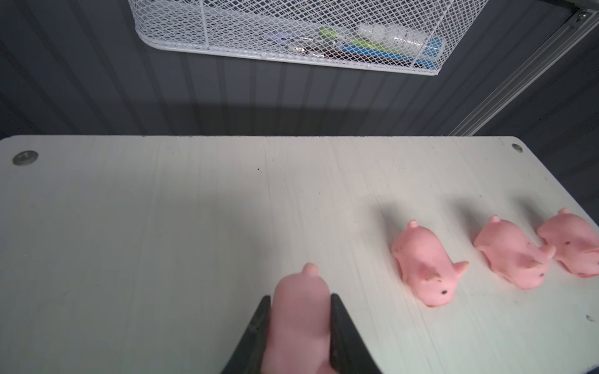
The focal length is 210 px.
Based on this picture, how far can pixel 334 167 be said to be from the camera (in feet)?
0.605

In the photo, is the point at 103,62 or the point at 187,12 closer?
the point at 187,12

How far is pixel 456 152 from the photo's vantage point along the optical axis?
229 mm

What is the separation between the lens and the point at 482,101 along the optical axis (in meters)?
0.592

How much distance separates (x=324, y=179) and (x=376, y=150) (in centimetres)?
6.7

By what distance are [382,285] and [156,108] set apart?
0.474m

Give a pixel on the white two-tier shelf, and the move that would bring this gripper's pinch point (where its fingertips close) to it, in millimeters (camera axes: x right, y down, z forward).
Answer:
(194, 210), offset (-70, -36, 47)

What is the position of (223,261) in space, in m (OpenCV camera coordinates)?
(-0.047, 0.043, 0.129)

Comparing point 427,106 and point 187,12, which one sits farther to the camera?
point 427,106

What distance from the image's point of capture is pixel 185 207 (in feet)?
0.465

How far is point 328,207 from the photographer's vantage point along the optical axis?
0.536 feet

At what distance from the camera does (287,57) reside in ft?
0.806

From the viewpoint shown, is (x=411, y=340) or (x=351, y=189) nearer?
(x=411, y=340)

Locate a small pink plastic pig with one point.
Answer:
(301, 326)

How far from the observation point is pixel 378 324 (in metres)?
0.128

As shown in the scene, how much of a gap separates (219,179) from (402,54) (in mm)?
296

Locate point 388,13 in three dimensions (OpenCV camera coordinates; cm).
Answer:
(11.5, -20.9, 27.1)

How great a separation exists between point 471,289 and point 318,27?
31.8 cm

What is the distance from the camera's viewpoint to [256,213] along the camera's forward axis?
5.86 inches
